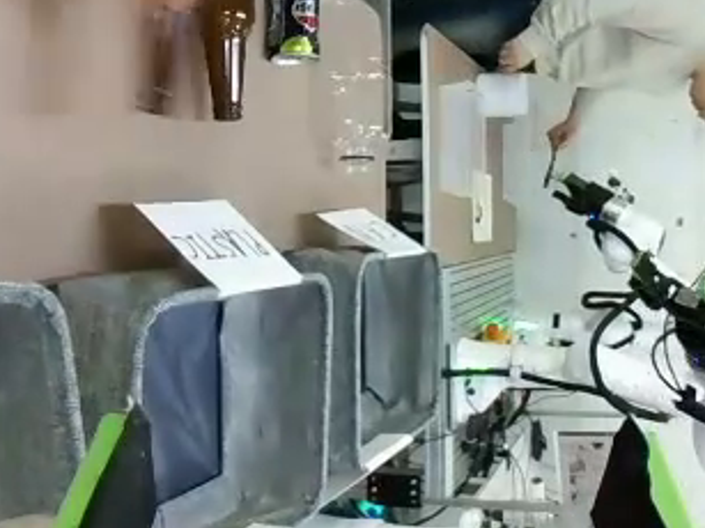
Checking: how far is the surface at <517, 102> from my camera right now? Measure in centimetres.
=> 241.3
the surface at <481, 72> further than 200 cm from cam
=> yes
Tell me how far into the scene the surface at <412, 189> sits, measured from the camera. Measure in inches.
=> 85.6
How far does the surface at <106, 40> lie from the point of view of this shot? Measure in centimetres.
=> 58.6
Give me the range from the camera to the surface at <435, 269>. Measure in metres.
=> 1.055
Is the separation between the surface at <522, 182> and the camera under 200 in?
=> yes
